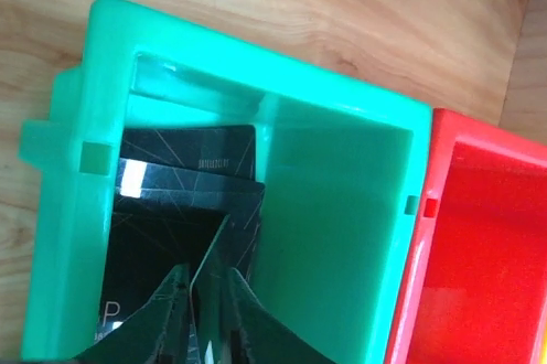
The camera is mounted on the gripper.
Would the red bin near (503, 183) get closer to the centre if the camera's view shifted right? yes
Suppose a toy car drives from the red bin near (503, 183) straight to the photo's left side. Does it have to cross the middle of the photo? yes
